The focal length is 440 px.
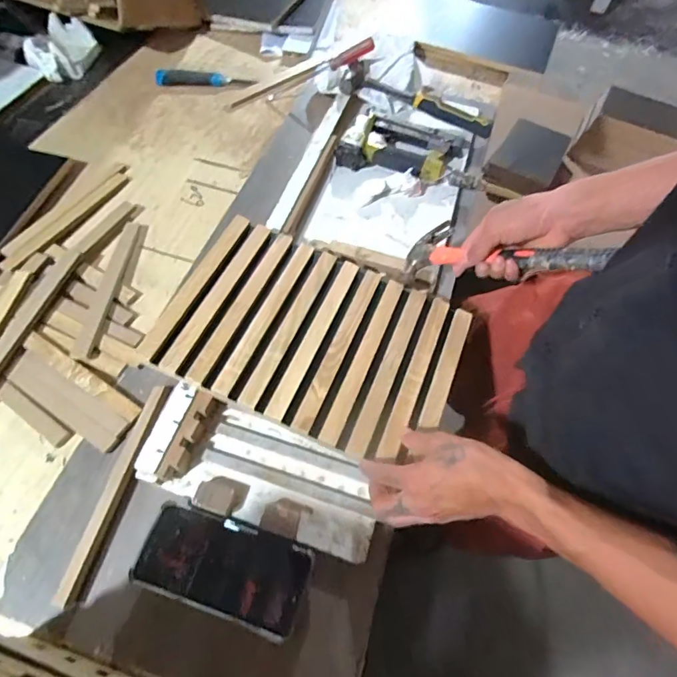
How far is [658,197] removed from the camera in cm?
39.9

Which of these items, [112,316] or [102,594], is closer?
[102,594]

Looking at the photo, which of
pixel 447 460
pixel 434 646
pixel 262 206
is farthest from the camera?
pixel 434 646

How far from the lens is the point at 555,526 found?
1.131 ft

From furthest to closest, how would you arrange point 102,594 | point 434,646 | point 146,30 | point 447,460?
1. point 434,646
2. point 146,30
3. point 102,594
4. point 447,460

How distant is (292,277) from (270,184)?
0.245 metres

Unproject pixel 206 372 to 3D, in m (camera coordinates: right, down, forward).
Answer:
(-0.148, 0.038, 0.491)

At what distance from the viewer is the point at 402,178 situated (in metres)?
0.695

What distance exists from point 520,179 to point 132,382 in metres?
1.596

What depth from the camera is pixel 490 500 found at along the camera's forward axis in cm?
37.6

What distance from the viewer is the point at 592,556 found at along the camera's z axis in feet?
1.065

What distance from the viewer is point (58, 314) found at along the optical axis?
58.4 centimetres

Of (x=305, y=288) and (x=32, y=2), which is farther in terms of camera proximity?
(x=32, y=2)

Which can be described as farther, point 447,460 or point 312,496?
point 312,496

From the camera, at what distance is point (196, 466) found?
0.482m

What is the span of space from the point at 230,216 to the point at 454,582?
1.271 metres

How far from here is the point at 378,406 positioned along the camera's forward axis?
1.648ft

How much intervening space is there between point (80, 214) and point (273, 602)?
0.605 m

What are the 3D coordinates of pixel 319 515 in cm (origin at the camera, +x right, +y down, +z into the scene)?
(-2.0, 18.6, 46.2)

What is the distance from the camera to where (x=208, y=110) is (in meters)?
0.826

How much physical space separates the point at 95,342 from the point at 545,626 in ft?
4.598

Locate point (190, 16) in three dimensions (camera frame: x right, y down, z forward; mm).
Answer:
(-316, -686, 938)

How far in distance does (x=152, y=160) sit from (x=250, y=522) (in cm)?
61.9
